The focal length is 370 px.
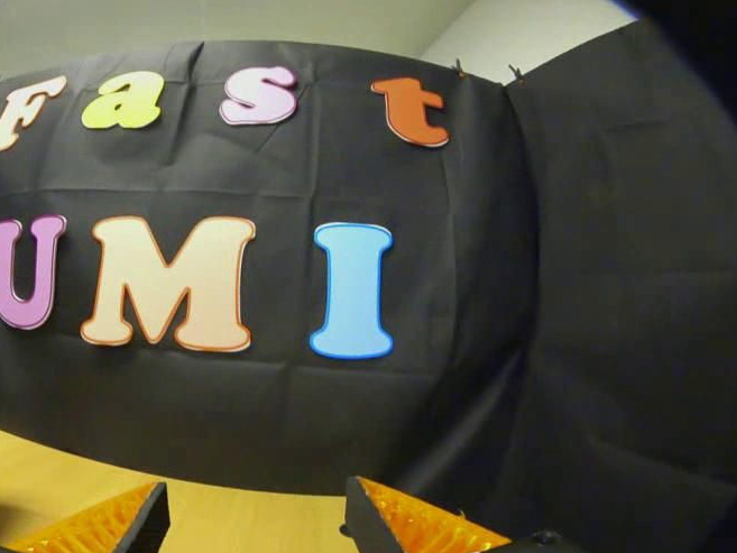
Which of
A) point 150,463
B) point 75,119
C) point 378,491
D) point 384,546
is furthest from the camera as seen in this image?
point 75,119

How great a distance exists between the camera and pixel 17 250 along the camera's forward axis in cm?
55.0

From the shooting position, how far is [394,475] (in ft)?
2.231

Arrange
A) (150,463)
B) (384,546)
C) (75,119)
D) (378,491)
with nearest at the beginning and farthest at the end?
(384,546), (378,491), (150,463), (75,119)

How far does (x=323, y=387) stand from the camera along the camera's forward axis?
0.665 metres

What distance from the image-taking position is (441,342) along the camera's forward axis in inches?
28.61

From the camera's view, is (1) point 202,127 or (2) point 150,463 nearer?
(2) point 150,463

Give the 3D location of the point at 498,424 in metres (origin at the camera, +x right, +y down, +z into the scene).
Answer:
(0.334, 0.369, 0.749)

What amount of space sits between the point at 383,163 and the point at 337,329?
440 mm

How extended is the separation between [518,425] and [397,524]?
2.637ft

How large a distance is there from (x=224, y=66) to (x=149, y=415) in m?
1.030

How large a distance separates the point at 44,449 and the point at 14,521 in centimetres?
32.3

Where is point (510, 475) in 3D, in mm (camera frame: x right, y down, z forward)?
(392, 505, 702)

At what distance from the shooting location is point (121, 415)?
1.836 feet

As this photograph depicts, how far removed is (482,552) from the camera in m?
0.072

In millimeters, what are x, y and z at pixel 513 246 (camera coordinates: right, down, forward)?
(363, -92, 836)

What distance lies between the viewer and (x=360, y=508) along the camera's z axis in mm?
123

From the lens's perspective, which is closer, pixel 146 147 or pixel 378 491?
pixel 378 491

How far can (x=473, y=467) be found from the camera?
0.720 meters

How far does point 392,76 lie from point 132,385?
112.1cm

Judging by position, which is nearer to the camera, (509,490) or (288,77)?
(509,490)

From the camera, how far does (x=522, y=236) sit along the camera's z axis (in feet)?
2.797

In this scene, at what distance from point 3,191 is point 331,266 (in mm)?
912
